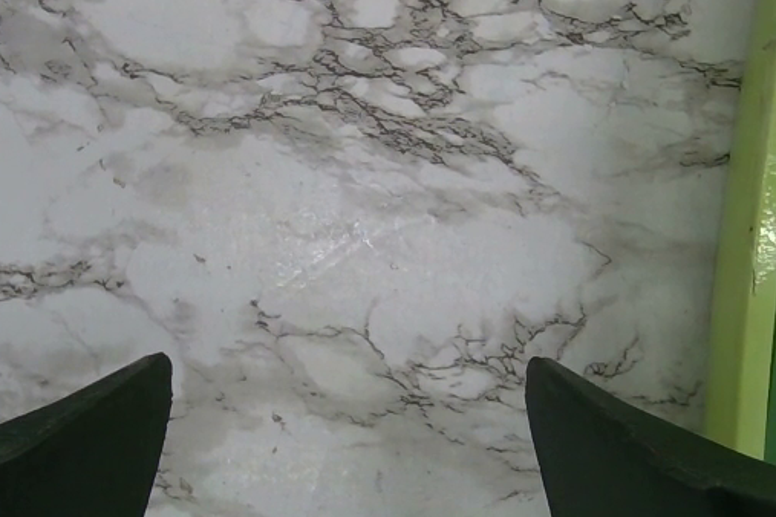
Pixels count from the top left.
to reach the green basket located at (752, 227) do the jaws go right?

yep

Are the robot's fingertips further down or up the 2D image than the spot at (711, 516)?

up

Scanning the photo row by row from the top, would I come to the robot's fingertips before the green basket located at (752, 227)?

nope

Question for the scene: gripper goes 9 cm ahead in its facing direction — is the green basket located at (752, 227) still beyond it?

nope

